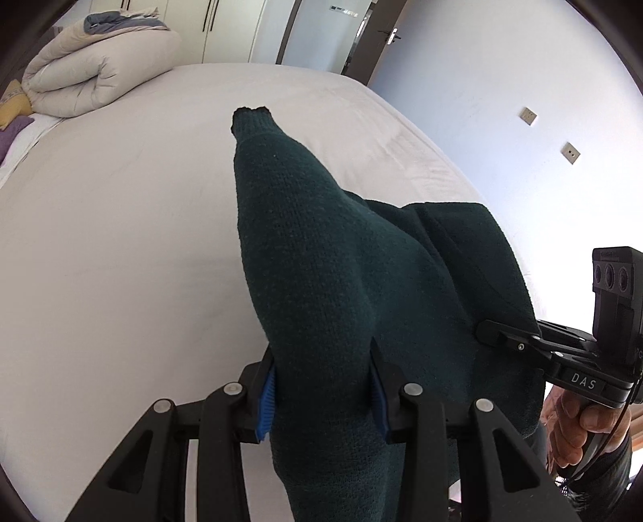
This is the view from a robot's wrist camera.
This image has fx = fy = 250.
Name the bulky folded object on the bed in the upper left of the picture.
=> A folded quilt or comforter
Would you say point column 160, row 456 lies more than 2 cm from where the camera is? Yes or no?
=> yes
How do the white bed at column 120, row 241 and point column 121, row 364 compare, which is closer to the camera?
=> point column 121, row 364
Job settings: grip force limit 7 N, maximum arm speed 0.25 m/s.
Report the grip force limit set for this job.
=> 7 N
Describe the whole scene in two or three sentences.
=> A black gripper holds a dark green knitted garment over a bed covered with a white sheet, and a second hand-held gripper on the right also grasps it. A folded quilt sits on the far left part of the bed. Pale cabinets, a door and a white wall with two small wall plates are in the background.
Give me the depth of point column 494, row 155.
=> 109.3 cm
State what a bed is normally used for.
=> Sleeping or resting
